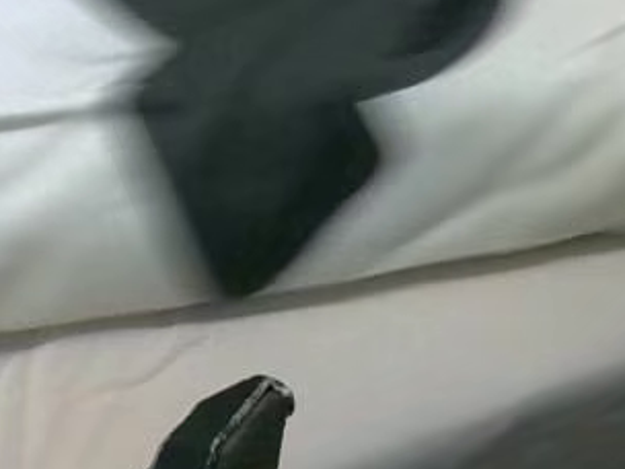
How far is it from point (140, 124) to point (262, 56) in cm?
3.7

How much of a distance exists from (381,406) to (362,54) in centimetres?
9.7

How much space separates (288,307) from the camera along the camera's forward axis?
0.240 meters

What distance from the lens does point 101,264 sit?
0.220 metres

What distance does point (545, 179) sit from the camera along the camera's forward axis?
0.791 feet

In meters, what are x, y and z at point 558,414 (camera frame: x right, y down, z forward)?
(0.075, 0.055, 0.247)

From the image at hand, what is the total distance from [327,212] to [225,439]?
0.143m

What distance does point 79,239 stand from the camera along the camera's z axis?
8.45 inches

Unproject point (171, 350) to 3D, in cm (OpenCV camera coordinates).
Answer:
(-3.7, 3.1, 22.9)

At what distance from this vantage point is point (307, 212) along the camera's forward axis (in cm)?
22.8

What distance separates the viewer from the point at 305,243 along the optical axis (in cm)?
23.1

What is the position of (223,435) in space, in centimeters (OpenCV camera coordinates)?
(-0.9, 2.1, 9.0)

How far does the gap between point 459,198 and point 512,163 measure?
0.066 ft

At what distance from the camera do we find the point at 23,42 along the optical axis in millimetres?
216

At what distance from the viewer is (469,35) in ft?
0.822

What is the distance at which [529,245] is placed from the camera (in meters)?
0.250

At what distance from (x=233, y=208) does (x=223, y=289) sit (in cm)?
2.3

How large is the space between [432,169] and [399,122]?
0.052ft
